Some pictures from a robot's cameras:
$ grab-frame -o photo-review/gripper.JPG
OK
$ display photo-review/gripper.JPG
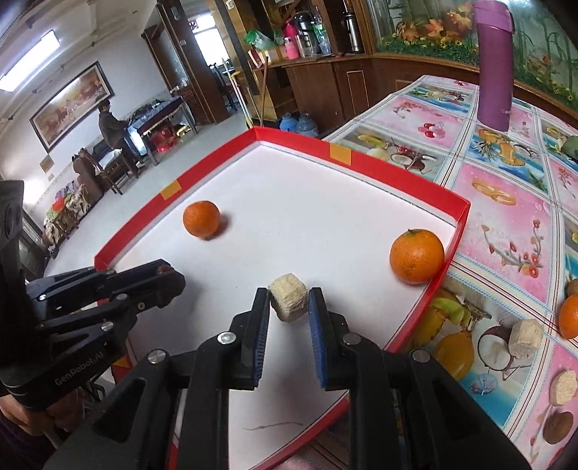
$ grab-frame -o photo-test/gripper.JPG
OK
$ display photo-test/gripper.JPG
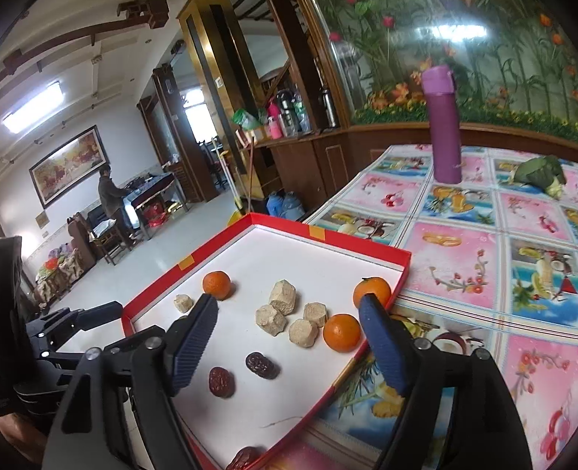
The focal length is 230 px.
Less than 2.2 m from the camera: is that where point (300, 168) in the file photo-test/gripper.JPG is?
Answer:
yes
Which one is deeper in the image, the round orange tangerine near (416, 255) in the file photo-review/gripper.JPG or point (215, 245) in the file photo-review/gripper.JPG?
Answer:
point (215, 245) in the file photo-review/gripper.JPG
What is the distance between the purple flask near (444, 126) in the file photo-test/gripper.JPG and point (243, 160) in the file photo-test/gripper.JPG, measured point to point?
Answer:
1.995 m
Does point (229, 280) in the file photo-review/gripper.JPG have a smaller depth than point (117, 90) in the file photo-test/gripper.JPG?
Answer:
yes
